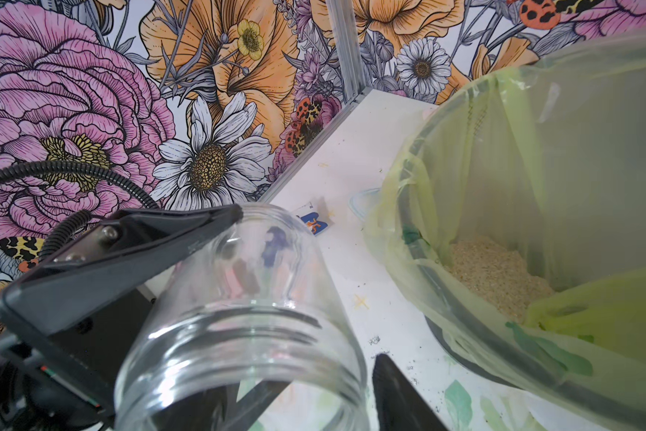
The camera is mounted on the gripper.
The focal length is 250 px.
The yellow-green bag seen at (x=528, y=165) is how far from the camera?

The camera is 0.227 m from the yellow-green bag.

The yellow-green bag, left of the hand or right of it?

Easy: right.

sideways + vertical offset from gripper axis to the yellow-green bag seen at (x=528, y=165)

Shift 0.208 m right and 0.031 m up.

